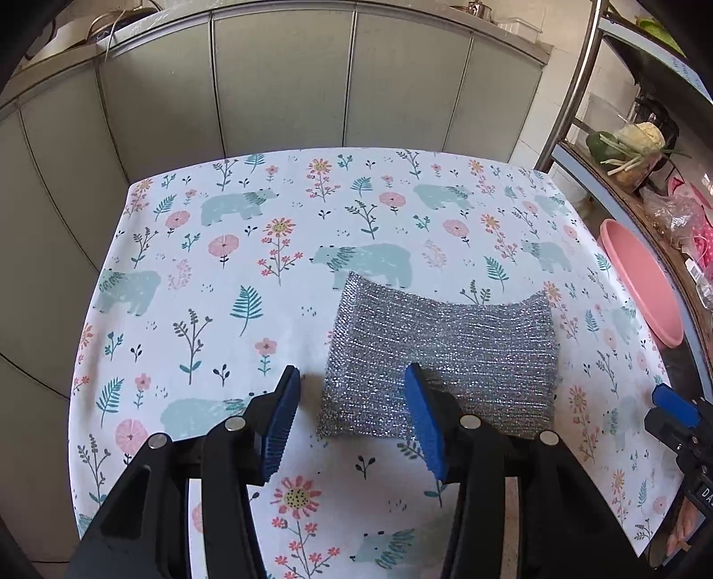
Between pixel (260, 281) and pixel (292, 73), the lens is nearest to pixel (260, 281).
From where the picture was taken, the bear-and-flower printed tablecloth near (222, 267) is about 16.1 cm away.
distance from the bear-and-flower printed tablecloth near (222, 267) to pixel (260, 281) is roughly 3.0 cm
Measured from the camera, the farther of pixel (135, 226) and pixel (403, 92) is pixel (403, 92).
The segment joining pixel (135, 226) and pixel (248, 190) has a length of 10.7 cm.
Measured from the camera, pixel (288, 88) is 60.5 cm away.
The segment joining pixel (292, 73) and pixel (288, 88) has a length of 5.3 cm.
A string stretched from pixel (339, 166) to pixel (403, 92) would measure 74.0 cm.
